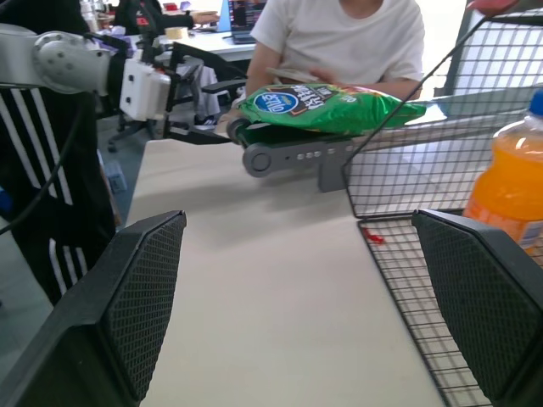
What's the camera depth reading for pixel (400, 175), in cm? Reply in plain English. That's 44.5 centimetres.
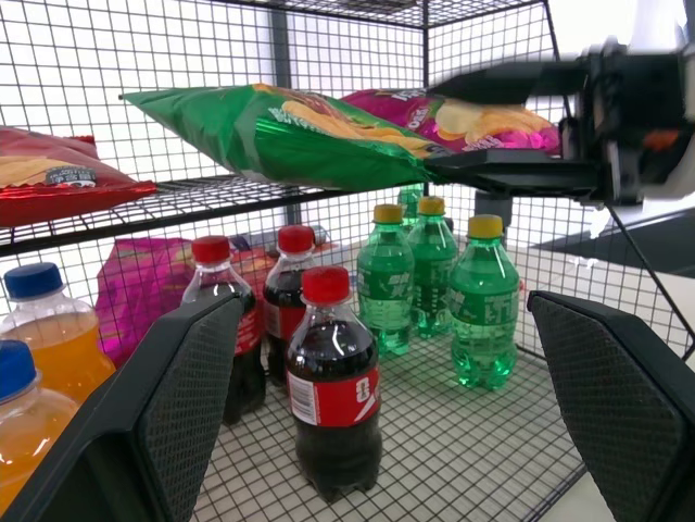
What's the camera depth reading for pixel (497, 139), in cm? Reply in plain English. That's 29.3 centimetres.
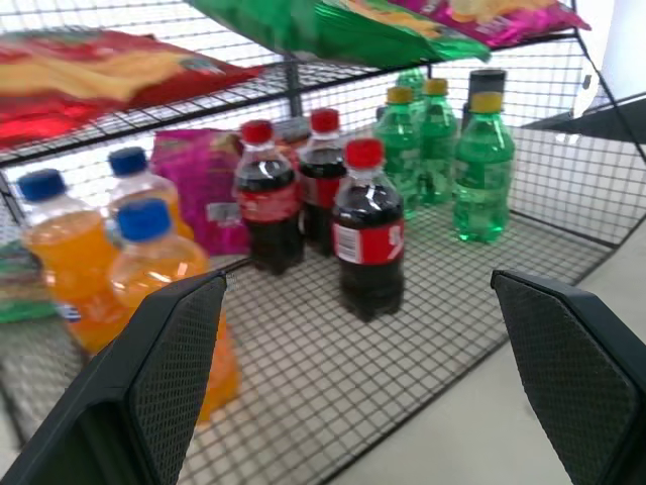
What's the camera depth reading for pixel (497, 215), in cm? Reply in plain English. That's 42.8 centimetres.
